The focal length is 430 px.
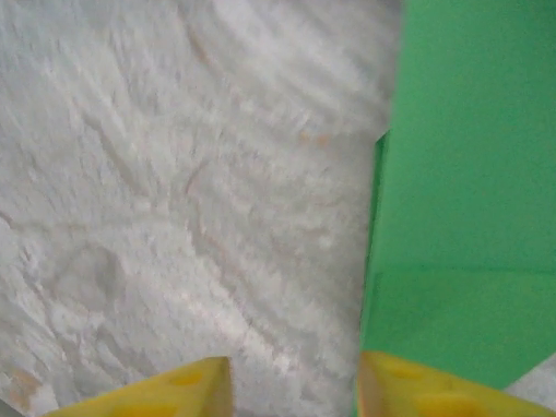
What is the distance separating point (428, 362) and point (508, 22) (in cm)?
12.3

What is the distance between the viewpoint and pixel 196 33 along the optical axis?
17.6cm

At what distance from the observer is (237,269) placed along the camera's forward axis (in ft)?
0.563

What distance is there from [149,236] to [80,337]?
56mm

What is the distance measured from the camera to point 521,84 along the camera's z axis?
143mm

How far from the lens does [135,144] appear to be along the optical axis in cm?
18.2

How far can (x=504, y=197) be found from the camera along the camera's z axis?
14.4cm

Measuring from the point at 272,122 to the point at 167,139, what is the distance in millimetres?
45

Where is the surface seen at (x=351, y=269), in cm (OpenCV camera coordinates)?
(2.8, 2.3, 16.1)

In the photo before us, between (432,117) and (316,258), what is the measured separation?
0.067m

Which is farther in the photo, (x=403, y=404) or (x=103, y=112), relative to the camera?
(x=103, y=112)

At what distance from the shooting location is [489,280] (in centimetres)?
14.3

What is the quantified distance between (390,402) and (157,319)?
0.132 meters

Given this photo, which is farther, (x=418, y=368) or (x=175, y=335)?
(x=175, y=335)

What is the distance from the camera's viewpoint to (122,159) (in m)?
0.183

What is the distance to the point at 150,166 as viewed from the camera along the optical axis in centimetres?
18.0

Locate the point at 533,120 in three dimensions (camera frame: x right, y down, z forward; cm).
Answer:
(8.8, -3.0, 14.3)

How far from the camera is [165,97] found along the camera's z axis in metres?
0.179

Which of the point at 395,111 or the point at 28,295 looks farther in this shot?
the point at 28,295

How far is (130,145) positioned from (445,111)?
126 mm

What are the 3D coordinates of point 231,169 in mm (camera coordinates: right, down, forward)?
(-19, -16, 172)

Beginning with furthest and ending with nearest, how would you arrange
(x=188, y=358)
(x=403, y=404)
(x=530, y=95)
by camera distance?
(x=188, y=358) → (x=530, y=95) → (x=403, y=404)

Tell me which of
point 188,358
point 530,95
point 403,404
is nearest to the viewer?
point 403,404
